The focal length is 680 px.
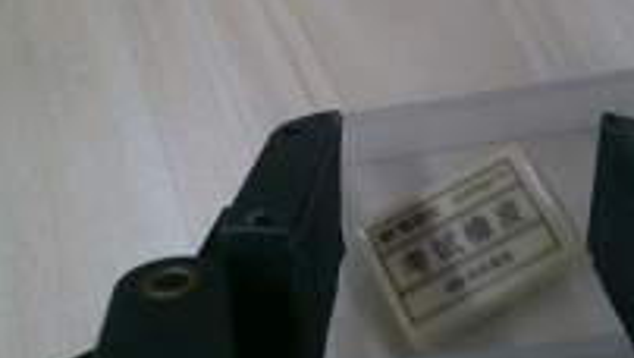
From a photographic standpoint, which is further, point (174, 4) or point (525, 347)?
point (174, 4)

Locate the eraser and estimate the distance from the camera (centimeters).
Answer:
[469,246], 11.3 centimeters

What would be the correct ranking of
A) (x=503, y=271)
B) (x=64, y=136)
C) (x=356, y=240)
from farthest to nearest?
1. (x=64, y=136)
2. (x=356, y=240)
3. (x=503, y=271)

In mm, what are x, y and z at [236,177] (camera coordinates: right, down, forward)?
(-16, -1, 142)

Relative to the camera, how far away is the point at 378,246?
0.12 m

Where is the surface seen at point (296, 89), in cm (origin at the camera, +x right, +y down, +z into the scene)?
(-0.4, -1.9, 14.5)

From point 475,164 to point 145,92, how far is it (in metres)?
0.07

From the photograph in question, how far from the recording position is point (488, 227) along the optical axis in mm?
113

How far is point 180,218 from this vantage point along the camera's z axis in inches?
5.58

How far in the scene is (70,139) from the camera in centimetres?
15.3

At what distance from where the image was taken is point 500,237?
112 millimetres

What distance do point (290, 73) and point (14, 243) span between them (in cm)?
6.5

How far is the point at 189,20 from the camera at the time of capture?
15.6cm

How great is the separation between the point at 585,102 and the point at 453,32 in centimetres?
3.1

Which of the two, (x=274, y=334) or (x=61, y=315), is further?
(x=61, y=315)

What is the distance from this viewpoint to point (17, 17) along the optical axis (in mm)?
167

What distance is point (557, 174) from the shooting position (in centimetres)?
12.7

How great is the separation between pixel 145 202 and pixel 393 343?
58mm
